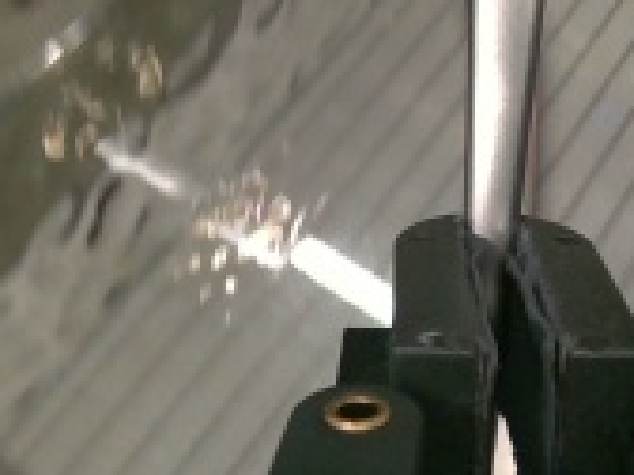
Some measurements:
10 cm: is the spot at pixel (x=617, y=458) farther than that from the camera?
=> no
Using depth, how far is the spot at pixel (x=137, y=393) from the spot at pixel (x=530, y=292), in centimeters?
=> 13.0
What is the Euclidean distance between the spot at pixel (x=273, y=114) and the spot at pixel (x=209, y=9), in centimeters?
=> 3.4
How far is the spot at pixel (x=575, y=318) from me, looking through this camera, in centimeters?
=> 7.7
